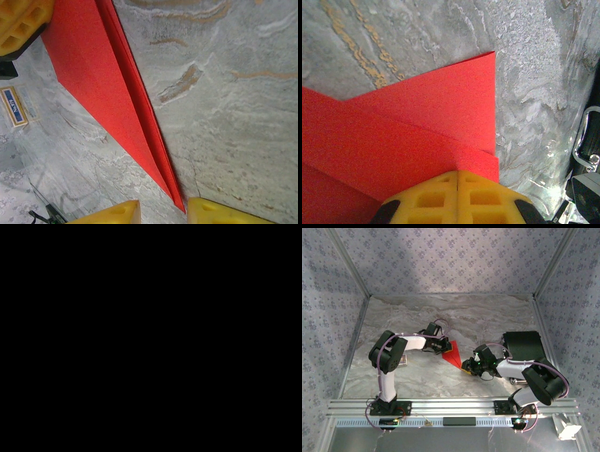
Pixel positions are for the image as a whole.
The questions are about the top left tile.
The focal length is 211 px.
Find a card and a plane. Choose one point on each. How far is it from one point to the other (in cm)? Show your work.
Card: at (13, 105), depth ~ 30.9 cm
Plane: at (97, 70), depth ~ 11.3 cm
Difference in the image plane ~ 18.6 cm
Depth difference = 30.9 - 11.3 = 19.6 cm
Total distance = sqrt(difference in the image plane**2 + depth difference**2) = sqrt(18.6**2 + 19.6**2) = 27.0 cm
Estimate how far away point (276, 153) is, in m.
0.061
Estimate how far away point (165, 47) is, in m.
0.077
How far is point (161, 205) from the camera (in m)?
0.118
